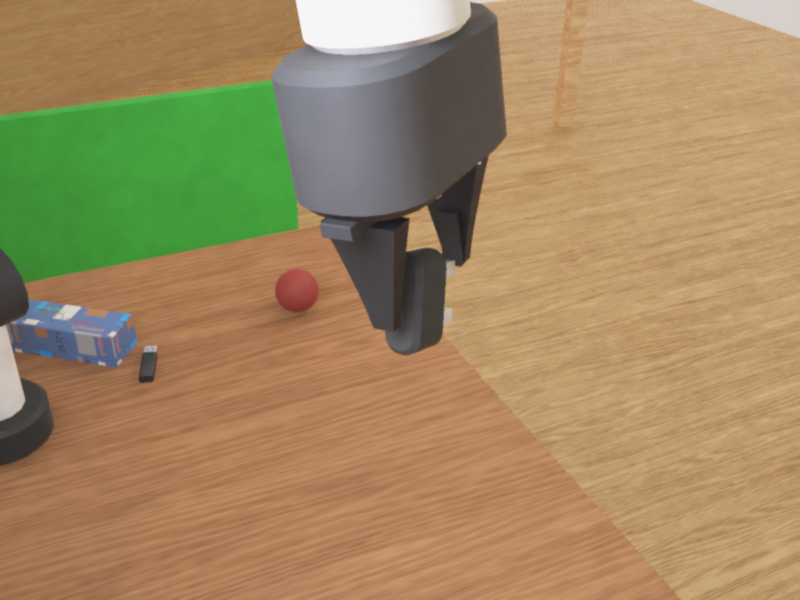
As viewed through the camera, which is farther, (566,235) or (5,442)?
(566,235)

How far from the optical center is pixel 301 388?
853 mm

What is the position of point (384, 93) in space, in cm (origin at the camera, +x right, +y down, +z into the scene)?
(-0.5, -6.8, 29.7)

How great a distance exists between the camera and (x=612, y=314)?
8.920 ft

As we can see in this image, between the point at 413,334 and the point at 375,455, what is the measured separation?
421mm

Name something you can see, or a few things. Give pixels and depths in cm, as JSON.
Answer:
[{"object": "USB stick", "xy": [148, 364], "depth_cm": 86.8}]

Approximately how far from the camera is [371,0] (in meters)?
0.300

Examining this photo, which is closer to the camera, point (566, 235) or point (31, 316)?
point (31, 316)

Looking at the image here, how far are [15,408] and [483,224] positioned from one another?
8.349 feet

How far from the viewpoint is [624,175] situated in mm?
3580

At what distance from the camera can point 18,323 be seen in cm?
87.5

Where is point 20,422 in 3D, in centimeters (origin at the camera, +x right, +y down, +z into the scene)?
(-31.5, 10.2, 75.1)

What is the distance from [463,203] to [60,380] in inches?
23.44

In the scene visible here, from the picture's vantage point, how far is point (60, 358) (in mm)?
885

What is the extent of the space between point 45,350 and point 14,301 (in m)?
0.183

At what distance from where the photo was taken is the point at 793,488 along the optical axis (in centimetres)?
210.1

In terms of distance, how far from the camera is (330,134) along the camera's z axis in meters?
0.306

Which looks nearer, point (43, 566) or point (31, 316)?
point (43, 566)
